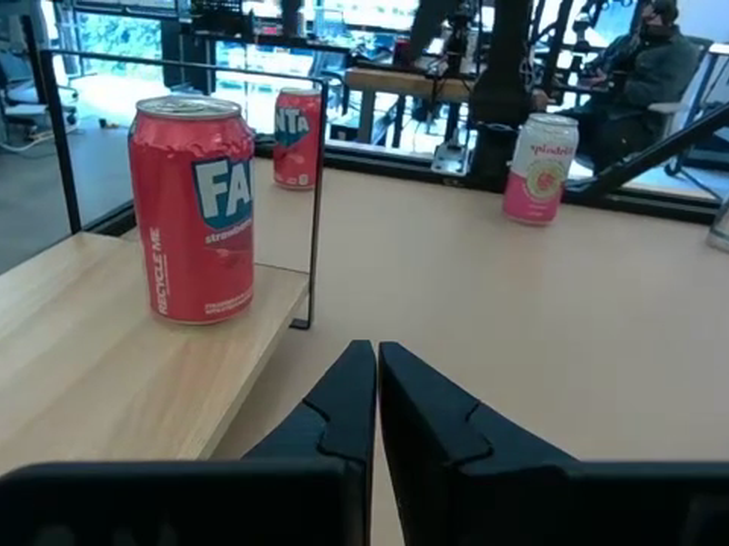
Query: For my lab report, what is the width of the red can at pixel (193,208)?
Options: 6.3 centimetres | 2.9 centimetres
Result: 6.3 centimetres
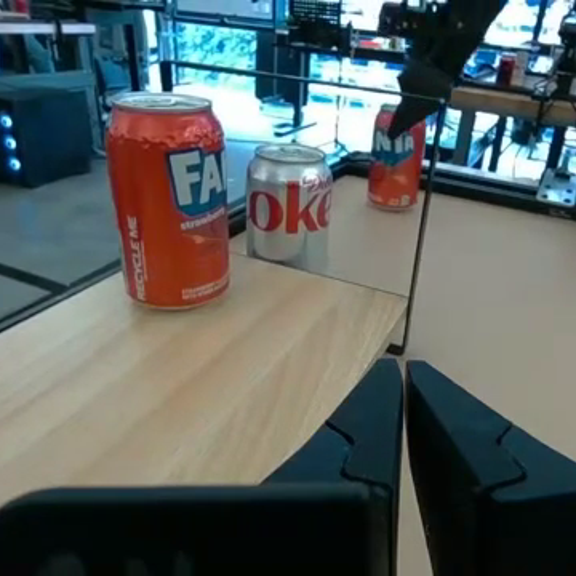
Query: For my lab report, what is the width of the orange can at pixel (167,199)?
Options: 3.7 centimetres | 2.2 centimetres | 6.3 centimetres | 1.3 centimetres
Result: 6.3 centimetres
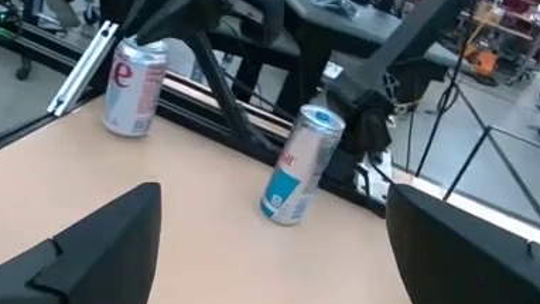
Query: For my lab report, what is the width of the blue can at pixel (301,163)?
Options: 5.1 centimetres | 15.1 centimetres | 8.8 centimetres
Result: 5.1 centimetres
